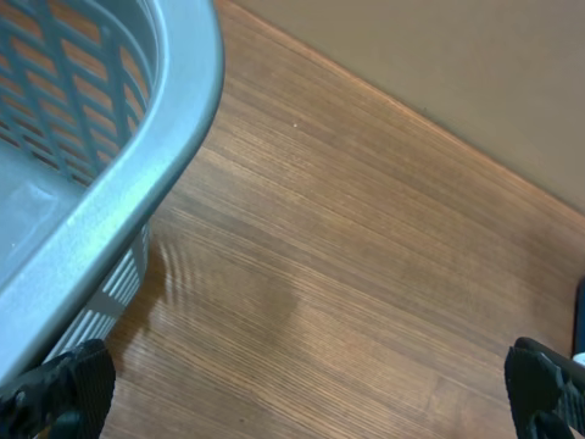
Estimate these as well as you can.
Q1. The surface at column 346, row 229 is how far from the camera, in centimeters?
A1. 42.2

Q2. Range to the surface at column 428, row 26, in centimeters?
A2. 38.8

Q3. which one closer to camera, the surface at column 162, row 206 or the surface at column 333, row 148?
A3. surface at column 162, row 206

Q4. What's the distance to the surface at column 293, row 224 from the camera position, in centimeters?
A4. 41.2

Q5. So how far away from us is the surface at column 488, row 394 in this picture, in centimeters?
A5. 39.6

